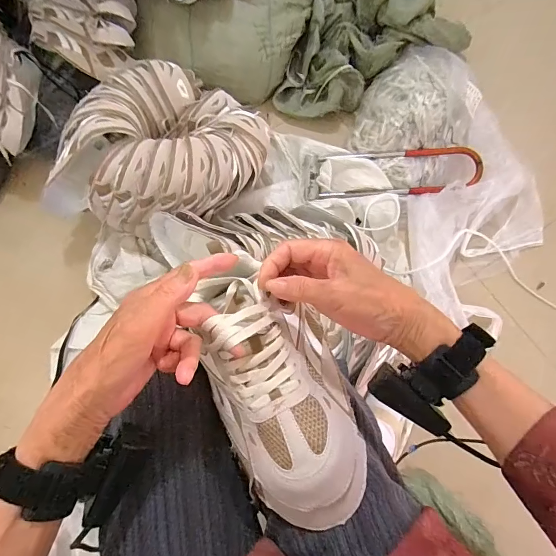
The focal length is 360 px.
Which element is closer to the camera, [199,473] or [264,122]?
[199,473]

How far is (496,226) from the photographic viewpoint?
2.597ft

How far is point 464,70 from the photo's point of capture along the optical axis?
31.06 inches

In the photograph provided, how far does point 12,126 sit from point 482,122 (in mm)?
1040

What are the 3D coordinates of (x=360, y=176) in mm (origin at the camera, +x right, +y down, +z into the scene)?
(183, -224, 792)

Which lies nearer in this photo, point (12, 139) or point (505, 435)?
point (505, 435)

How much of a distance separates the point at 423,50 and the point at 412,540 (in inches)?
37.57

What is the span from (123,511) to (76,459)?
9.6cm

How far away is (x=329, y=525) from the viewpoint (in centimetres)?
30.6

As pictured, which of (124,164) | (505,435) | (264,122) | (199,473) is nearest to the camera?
(505,435)

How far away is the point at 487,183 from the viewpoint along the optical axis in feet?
2.446

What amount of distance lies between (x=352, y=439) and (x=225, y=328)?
146 mm

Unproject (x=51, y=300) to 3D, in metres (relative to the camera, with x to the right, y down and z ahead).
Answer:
(-0.520, 0.051, 0.822)

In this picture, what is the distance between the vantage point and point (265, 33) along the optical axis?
0.830 m

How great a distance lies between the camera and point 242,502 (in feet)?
1.141

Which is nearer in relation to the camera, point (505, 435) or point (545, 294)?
point (505, 435)

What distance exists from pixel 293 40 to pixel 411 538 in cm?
96.8

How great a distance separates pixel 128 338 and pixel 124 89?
72.0 cm

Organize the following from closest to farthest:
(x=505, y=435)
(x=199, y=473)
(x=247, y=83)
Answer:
(x=505, y=435) < (x=199, y=473) < (x=247, y=83)

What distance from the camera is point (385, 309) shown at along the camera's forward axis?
0.939 ft

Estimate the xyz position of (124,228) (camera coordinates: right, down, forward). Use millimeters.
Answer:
(-339, -109, 789)

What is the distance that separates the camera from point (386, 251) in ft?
2.585

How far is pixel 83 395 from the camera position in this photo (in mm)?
236
